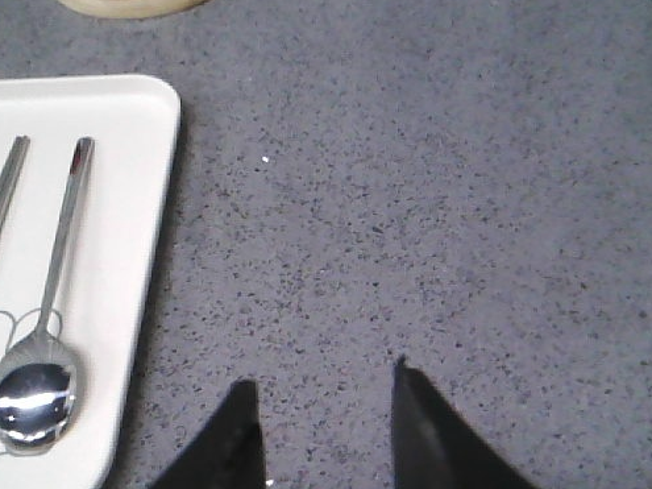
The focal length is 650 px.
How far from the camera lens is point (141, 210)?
0.342 meters

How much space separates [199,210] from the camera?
342 millimetres

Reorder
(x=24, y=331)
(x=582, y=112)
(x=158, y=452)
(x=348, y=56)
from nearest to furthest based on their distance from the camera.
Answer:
(x=158, y=452), (x=24, y=331), (x=582, y=112), (x=348, y=56)

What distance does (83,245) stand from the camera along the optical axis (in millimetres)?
330

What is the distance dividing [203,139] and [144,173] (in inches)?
1.60

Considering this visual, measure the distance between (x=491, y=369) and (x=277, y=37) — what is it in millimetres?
268

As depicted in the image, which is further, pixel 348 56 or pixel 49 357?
pixel 348 56

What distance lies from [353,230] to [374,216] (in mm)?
14

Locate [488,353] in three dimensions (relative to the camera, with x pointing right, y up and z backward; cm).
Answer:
(7.0, -4.7, -28.3)

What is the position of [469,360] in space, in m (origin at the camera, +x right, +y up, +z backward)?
(0.062, -0.050, -0.281)

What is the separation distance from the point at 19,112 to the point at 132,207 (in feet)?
0.375

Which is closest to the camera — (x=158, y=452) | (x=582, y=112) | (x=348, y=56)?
(x=158, y=452)

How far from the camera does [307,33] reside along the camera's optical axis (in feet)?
1.430

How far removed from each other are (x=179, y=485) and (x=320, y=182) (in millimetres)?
280

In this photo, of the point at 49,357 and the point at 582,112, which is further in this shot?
the point at 582,112

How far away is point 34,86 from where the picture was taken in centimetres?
39.5

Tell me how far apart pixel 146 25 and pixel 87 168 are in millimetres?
139

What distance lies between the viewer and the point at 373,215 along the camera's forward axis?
33.5 cm

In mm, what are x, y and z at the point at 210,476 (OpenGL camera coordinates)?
(-14, -29, -81)

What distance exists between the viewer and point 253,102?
39.5 cm

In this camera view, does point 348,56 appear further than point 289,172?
Yes

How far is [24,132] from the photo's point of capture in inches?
15.09

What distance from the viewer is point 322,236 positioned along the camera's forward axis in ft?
1.076
